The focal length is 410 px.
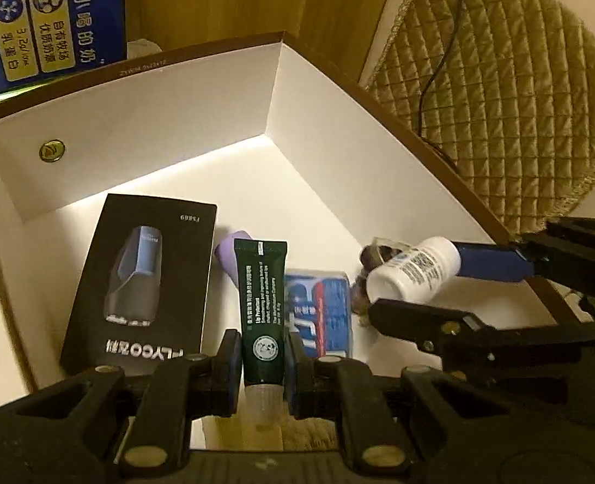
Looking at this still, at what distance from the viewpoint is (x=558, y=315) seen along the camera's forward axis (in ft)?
0.664

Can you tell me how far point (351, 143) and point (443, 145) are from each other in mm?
408

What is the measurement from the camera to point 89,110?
0.805 ft

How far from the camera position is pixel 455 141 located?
2.035ft

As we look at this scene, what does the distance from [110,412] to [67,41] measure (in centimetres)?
26.3

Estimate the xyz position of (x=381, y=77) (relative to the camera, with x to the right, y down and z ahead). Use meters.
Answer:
(0.155, -0.296, 0.683)

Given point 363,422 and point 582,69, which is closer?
point 363,422

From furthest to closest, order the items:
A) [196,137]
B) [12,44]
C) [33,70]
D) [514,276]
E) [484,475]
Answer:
[196,137]
[33,70]
[12,44]
[514,276]
[484,475]

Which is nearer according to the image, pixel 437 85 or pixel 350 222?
pixel 350 222

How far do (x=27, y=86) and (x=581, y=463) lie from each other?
0.347 metres

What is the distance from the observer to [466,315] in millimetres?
149

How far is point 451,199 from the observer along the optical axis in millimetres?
243

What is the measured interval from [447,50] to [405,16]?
0.098m

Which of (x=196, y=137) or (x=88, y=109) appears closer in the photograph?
(x=88, y=109)

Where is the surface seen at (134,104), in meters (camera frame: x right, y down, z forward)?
(-0.117, -0.101, 0.268)

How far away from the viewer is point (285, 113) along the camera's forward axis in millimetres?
352

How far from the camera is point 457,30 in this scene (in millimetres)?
539

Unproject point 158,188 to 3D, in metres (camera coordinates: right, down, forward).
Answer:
(-0.117, -0.046, 0.328)

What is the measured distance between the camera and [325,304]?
0.808ft

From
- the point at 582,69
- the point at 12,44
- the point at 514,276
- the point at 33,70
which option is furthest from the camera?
the point at 582,69

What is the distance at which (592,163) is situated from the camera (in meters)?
0.440

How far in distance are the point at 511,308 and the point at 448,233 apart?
65 mm
